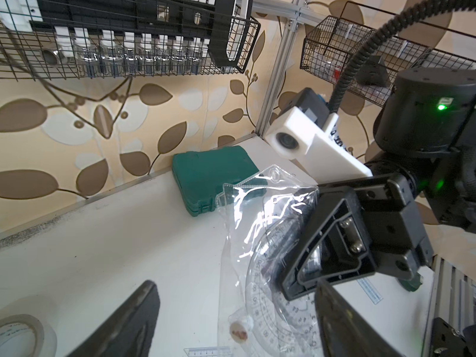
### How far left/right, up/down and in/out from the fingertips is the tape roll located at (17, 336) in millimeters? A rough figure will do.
Left 337 mm, down 255 mm, forward 108 mm

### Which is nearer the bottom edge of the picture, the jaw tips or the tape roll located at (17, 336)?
The tape roll located at (17, 336)

